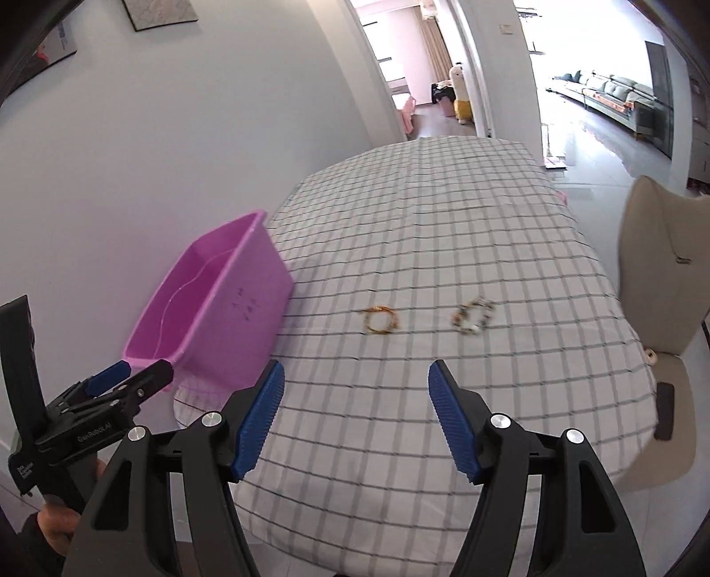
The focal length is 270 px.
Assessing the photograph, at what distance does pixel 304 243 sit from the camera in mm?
724

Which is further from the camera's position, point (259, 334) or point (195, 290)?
point (195, 290)

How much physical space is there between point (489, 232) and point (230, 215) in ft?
2.296

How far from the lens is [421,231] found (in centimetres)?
57.6

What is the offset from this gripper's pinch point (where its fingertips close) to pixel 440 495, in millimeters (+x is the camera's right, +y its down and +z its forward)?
(99, 192, 124)

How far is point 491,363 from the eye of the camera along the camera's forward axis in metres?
0.340

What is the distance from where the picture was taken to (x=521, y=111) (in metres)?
1.447

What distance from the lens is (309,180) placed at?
1065 millimetres

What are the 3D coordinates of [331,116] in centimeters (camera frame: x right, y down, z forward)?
(-14.7, -112.1, 136.0)

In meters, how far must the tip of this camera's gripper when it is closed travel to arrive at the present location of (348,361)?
0.305

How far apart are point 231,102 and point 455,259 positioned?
2.871 ft

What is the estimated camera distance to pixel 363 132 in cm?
186.4

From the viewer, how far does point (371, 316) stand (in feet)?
1.550

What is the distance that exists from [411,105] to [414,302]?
15.562 ft

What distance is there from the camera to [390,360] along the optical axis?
1.324 ft

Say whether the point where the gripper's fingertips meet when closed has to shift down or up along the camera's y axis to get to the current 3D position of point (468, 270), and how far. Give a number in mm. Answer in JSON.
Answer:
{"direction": "up", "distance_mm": 94}

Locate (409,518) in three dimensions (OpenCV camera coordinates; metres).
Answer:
(0.064, 0.256, 0.246)

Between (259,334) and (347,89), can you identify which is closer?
(259,334)

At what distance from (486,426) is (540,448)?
2.2cm

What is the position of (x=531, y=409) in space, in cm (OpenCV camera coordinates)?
(22.4, 13.6, 27.6)

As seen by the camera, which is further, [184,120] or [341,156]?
[341,156]

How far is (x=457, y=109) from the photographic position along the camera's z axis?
2997 millimetres

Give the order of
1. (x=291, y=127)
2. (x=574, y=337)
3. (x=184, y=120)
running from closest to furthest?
(x=574, y=337) < (x=184, y=120) < (x=291, y=127)

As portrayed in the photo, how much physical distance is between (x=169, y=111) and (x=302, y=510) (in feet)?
3.030

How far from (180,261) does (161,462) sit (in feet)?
1.965

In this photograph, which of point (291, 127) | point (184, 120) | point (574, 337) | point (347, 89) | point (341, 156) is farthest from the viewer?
point (347, 89)

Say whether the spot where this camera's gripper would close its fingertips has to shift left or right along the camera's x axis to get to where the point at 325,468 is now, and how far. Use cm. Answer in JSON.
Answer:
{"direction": "left", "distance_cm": 4.3}
